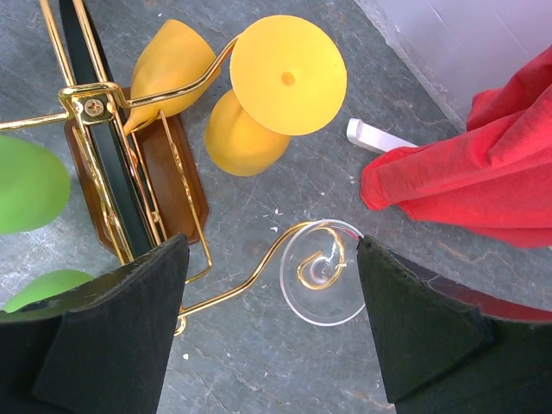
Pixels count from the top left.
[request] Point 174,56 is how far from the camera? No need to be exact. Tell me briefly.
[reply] Somewhere near 0.37 metres.
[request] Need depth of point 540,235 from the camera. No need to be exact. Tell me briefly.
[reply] Somewhere near 0.42 metres.
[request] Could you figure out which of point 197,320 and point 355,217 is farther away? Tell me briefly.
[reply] Point 355,217, by depth.
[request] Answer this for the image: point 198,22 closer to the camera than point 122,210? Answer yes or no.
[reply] no
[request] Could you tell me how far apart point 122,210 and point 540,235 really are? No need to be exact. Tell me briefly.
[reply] Somewhere around 0.48 metres.
